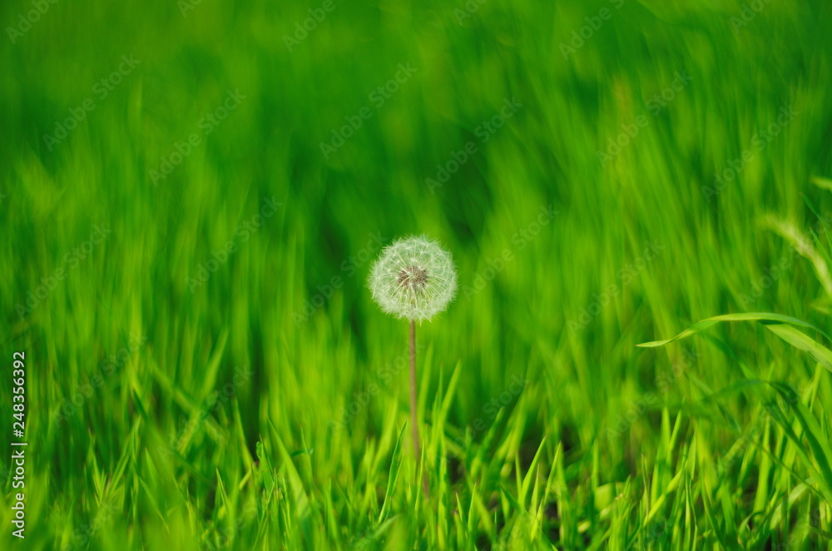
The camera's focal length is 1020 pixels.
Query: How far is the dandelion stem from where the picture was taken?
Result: 49.2 centimetres
